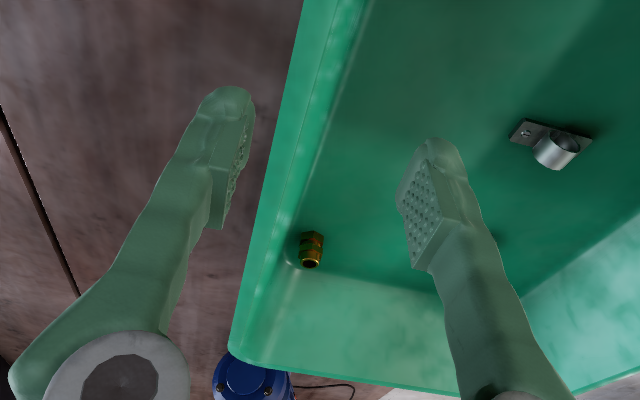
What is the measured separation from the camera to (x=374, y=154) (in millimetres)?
330

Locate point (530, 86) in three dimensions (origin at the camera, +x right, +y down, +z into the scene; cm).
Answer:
(14.8, -8.0, 27.4)

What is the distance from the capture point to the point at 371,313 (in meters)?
0.460

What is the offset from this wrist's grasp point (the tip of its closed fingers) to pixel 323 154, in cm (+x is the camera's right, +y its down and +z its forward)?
(-0.1, -2.3, 19.9)

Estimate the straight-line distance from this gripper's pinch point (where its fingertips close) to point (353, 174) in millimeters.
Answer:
216

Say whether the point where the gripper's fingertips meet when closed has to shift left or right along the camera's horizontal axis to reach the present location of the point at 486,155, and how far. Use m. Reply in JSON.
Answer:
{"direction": "right", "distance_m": 0.135}

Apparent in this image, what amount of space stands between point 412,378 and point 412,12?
0.375 meters

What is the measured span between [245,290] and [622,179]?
329mm

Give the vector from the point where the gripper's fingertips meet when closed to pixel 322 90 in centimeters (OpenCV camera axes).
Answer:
(-0.2, -3.9, 6.2)

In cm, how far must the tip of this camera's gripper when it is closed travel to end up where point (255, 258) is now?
14.3

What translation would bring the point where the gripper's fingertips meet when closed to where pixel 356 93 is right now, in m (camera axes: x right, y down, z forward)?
(0.023, -0.062, 0.152)

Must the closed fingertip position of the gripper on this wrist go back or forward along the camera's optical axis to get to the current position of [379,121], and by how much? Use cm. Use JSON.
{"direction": "forward", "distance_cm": 16.9}

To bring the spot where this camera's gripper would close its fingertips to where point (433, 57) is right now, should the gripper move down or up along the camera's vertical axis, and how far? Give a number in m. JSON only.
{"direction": "up", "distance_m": 0.080}

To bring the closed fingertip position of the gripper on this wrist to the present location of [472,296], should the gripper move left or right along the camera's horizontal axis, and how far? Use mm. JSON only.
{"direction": "right", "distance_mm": 32}

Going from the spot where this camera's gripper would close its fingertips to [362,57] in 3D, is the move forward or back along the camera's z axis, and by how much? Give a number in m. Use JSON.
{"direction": "forward", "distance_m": 0.131}

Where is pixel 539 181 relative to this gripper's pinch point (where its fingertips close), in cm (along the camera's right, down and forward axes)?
(18.9, 0.0, 20.6)

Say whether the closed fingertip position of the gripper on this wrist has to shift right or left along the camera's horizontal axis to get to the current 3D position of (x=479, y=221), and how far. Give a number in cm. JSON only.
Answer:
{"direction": "right", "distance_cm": 4.2}

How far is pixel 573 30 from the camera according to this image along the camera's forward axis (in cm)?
24.4

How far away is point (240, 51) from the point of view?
0.272m

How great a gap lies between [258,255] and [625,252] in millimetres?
349
